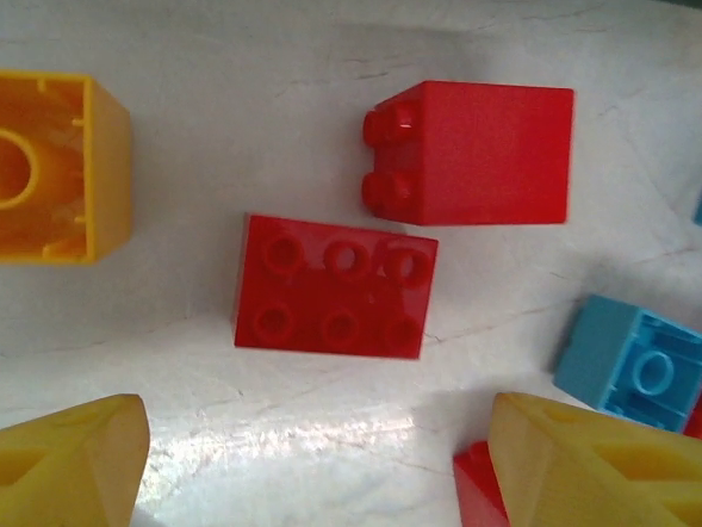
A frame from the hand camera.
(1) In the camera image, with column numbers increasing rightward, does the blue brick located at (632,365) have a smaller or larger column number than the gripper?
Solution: larger
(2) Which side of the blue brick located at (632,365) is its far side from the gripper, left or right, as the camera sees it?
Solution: right
